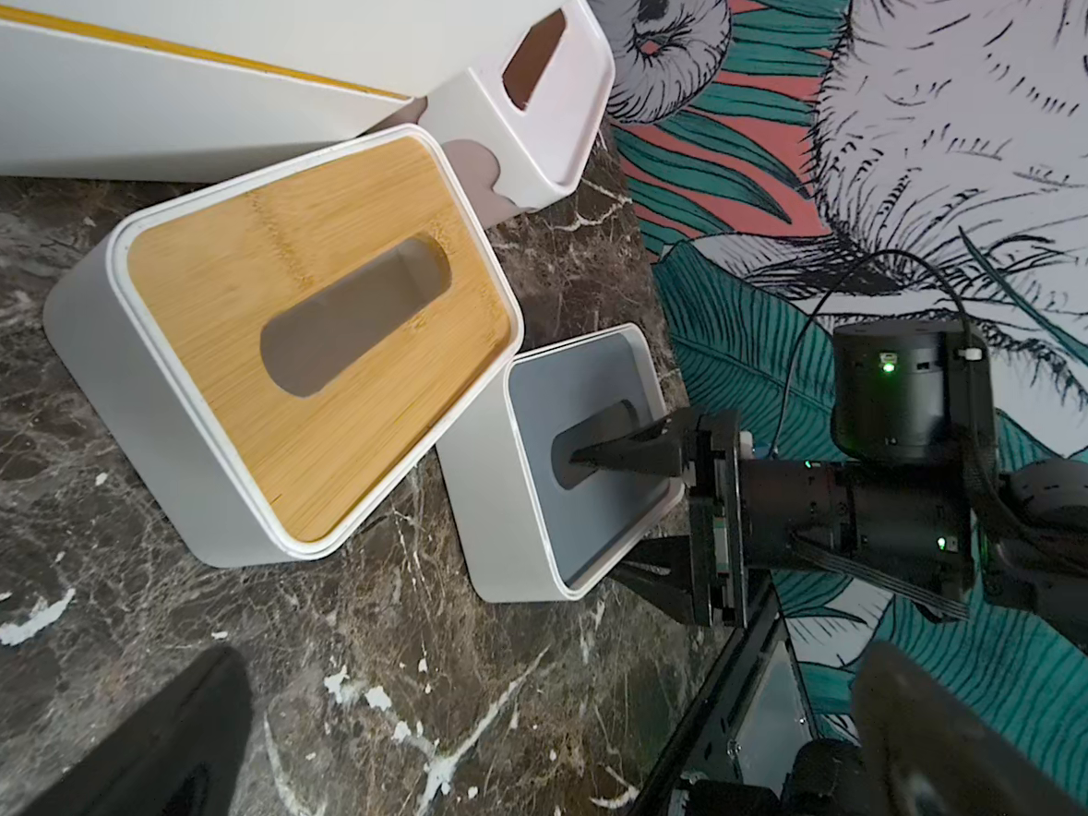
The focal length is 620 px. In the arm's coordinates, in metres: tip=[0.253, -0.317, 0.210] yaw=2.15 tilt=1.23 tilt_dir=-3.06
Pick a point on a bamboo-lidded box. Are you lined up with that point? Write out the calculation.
Bamboo-lidded box: pixel (286, 322)
Where the gripper would land, going straight down: (56, 686)
Gap right in the image ≈ 0.018 m
Gap up in the image ≈ 0.110 m
Image right, in the arm's axes = (cos(yaw), sin(yaw)) = (cos(2.15), sin(2.15)) = (-0.547, 0.837)
Image up, in the arm's axes = (-sin(yaw), cos(yaw)) = (-0.837, -0.547)
Move = gap right · image right + gap up · image up = 0.018 · (-0.547, 0.837) + 0.110 · (-0.837, -0.547) = (-0.102, -0.045) m
New position = tip + move = (0.253, -0.317) + (-0.102, -0.045) = (0.151, -0.362) m
Length of the move = √((-0.102)² + (-0.045)²) = 0.111 m
Lined up (within 0.02 m)? 0.111 ≥ 0.02, so no
